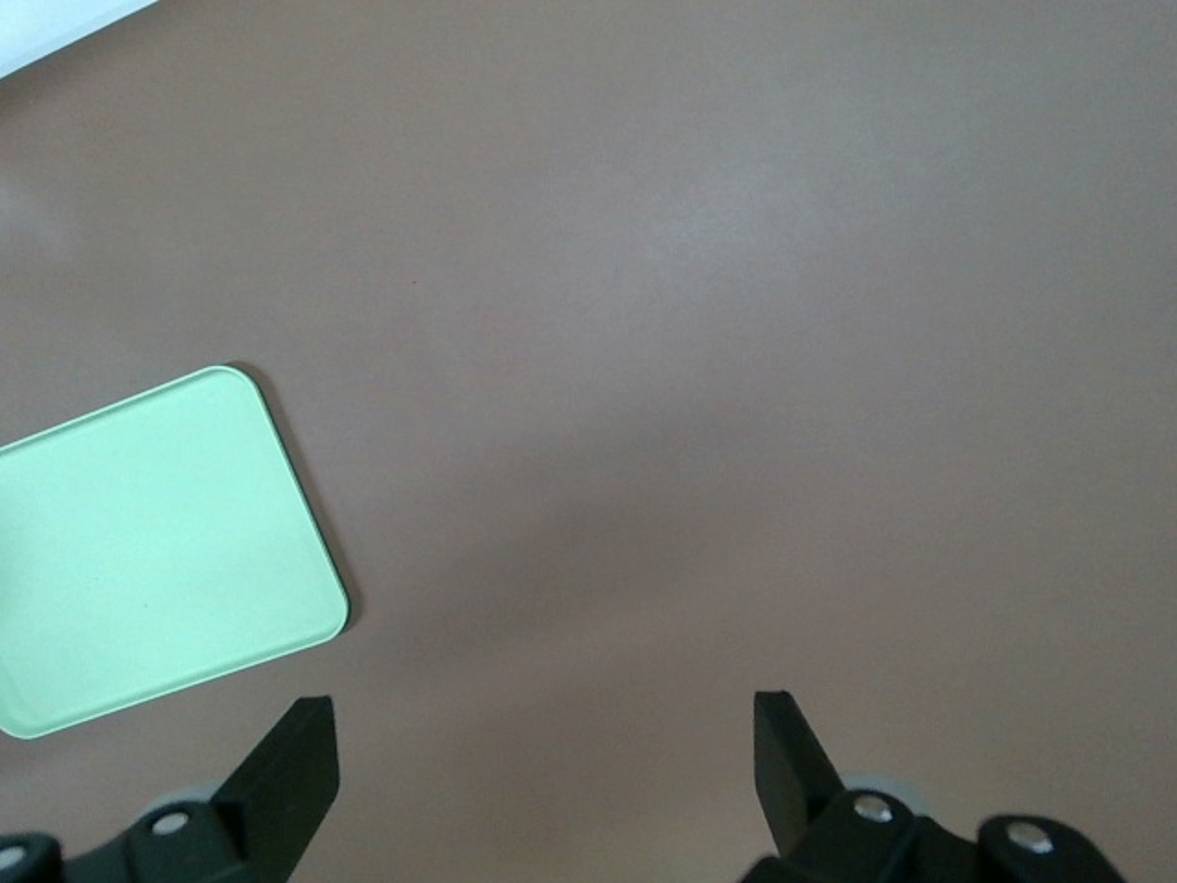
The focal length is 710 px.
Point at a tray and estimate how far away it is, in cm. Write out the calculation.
Pixel: (166, 561)
Opposite edges: (90, 415), (181, 687)
Span in pixels = √((181 − 90)² + (687 − 415)²) = 287 px
True span ≈ 26.7 cm
Depth = focal length × true span / span in pixels = 710 × 26.7 / 287 = 66.1 cm
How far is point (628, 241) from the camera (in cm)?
58.2
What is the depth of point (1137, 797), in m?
0.63
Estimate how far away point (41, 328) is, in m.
0.63
